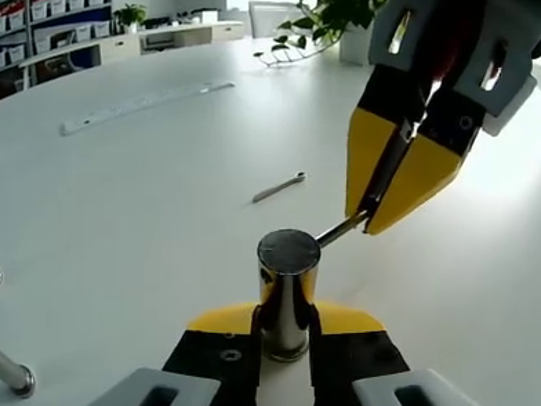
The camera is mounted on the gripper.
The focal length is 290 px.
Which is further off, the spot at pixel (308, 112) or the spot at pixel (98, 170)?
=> spot at pixel (308, 112)
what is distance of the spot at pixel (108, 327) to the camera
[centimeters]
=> 12.6
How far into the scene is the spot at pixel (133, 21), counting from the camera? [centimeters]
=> 241.9
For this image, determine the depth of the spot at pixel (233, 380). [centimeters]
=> 6.6
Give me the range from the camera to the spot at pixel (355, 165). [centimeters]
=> 12.0
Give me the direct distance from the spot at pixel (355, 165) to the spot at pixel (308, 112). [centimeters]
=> 27.3
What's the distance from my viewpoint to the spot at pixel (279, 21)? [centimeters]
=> 148.5
